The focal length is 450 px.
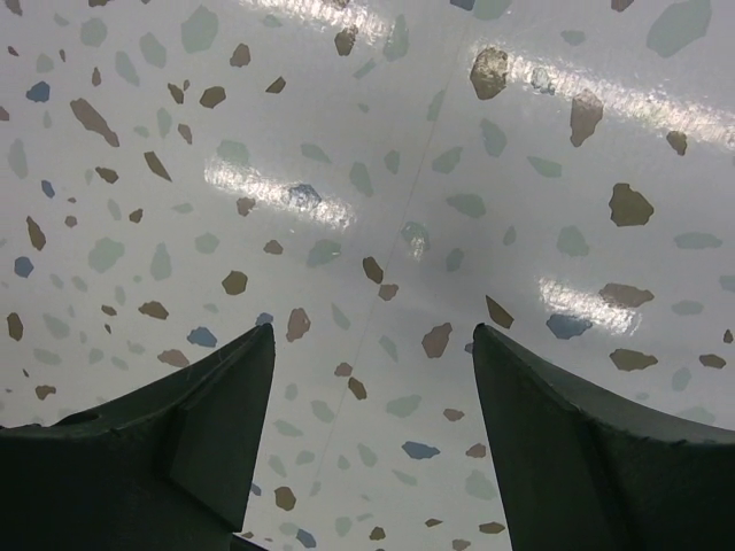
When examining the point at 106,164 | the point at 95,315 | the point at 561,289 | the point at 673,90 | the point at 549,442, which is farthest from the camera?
the point at 95,315

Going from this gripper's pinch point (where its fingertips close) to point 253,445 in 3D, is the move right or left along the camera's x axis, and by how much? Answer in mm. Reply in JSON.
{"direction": "left", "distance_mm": 33}

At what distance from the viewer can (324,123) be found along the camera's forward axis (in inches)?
7.83

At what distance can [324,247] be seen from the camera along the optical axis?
0.218 meters

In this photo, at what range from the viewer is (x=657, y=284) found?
188mm

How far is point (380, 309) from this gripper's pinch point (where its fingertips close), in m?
0.072

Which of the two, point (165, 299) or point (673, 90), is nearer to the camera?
point (673, 90)

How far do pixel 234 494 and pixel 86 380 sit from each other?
0.758 ft

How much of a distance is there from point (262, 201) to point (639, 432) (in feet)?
0.622

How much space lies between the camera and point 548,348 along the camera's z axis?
208 millimetres

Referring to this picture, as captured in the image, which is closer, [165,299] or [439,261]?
[439,261]

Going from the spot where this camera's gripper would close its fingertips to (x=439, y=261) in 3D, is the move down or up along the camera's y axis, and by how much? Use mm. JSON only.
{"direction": "up", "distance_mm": 28}

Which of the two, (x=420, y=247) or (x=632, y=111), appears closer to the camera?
(x=632, y=111)

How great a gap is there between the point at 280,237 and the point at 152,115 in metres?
0.085

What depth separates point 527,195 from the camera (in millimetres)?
189

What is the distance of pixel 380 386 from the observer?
0.772 ft

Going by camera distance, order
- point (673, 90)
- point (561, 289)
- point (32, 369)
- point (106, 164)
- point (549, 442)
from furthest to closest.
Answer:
point (32, 369) > point (106, 164) > point (561, 289) > point (673, 90) > point (549, 442)

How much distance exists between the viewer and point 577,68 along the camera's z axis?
0.170m

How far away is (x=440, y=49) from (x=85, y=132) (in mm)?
182

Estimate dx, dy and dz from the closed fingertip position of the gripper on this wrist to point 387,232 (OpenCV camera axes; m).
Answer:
(0.006, -0.041, 0.059)

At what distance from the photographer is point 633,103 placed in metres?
0.170

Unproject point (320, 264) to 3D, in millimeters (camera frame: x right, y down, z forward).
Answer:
(-27, -9, 221)

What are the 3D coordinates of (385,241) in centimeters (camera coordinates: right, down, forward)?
(0.4, -1.9, 21.0)

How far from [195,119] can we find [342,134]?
0.073 meters

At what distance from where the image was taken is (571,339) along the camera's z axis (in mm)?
204

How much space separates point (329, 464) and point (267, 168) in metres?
0.168

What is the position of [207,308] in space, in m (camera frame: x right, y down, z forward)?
(-0.092, 0.014, 0.245)
